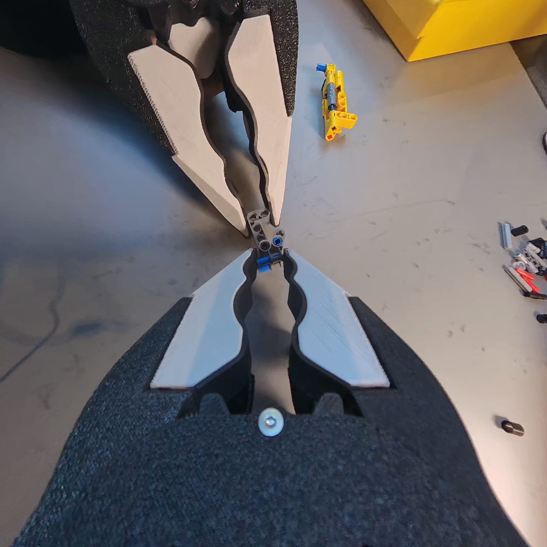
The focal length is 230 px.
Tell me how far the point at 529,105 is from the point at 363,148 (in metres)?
0.23

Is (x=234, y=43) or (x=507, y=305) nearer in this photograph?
(x=234, y=43)

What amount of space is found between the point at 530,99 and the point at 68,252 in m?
0.48

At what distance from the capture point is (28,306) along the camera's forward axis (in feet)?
0.43

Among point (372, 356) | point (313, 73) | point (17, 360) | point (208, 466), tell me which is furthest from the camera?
point (313, 73)

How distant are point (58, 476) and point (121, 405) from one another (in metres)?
0.01

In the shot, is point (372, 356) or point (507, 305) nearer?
point (372, 356)

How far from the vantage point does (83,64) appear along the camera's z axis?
0.595ft

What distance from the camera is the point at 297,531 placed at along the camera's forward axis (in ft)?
0.12

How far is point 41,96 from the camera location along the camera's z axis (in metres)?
0.17

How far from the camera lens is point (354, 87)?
0.22 meters

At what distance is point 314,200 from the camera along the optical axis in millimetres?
182

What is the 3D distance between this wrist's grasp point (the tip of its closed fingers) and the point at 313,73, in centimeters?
19.4

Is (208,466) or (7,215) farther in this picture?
(7,215)

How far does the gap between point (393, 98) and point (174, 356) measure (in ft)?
0.97

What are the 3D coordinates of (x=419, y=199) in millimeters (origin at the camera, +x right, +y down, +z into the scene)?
(127, -64, 199)

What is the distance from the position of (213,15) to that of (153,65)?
40mm

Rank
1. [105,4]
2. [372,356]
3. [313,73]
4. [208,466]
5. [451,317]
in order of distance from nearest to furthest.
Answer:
[208,466] → [372,356] → [105,4] → [451,317] → [313,73]

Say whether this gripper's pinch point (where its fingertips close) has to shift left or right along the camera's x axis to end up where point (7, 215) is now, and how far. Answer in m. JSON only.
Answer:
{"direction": "left", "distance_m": 0.165}

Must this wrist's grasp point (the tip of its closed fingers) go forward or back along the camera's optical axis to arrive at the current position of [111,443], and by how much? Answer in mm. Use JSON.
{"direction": "back", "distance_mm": 101}

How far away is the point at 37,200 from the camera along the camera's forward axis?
0.485 ft

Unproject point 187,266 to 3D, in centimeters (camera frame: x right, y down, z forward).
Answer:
(-5.7, -0.5, 15.2)

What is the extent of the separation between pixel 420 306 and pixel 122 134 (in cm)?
25.6

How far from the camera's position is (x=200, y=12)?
0.11 meters

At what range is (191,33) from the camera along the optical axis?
0.12 metres

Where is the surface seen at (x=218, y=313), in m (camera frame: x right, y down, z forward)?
(-0.020, 0.015, 0.086)

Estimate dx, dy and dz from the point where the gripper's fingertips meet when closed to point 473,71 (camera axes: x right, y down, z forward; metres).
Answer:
(0.227, -0.215, 0.109)
